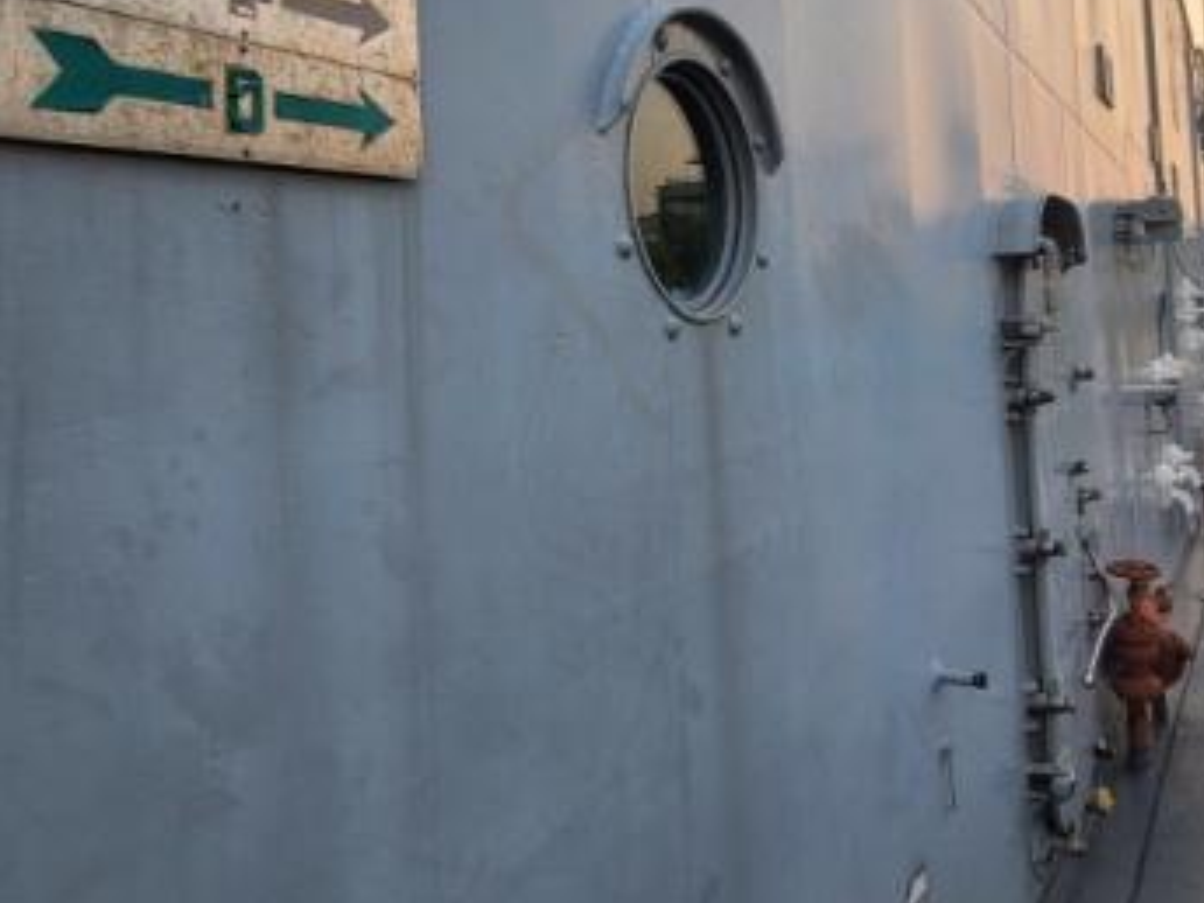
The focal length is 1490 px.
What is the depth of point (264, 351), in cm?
131.1
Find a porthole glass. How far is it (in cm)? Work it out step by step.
Position in the image: (691, 155)
Opposite edges: (677, 12), (705, 320)
Size in the image = √((705 − 677)² + (320 − 12)²) = 309 px
Real size ≈ 42.6 cm
Depth = focal length × real size / size in the image = 1490 × 42.6 / 309 = 205.4 cm
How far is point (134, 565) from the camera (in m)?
1.203
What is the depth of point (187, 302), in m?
1.256
